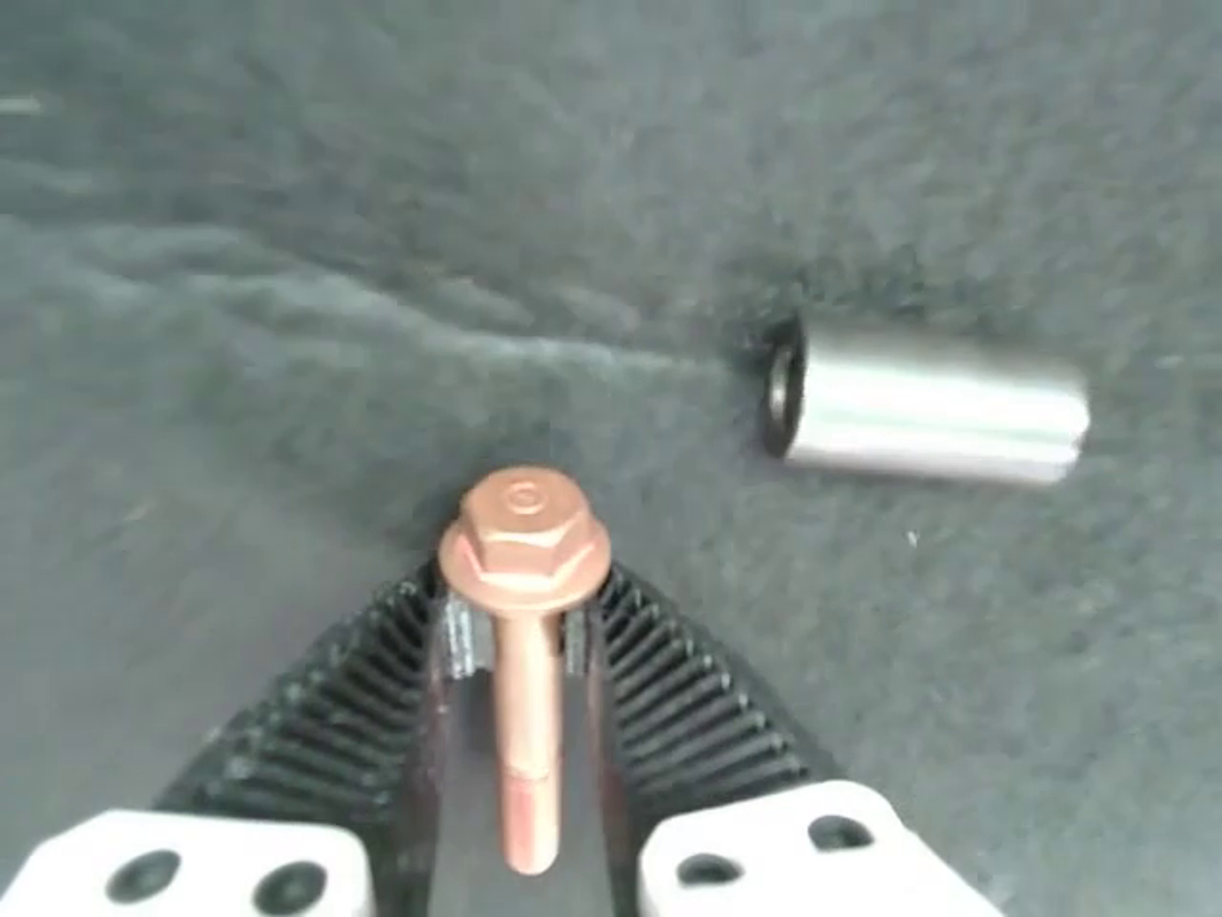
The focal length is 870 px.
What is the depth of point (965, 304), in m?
0.105
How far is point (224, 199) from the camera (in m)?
0.101
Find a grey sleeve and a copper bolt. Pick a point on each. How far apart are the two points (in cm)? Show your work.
Grey sleeve: at (930, 402), depth ≈ 10.6 cm
Copper bolt: at (520, 713), depth ≈ 12.4 cm
Gap in the image plane ≈ 6.7 cm
Depth gap = 12.4 - 10.6 = 1.8 cm
Distance = √(gap in the image plane² + depth gap²) = √(6.7² + 1.8²) = 6.9 cm
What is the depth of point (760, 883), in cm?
7.2
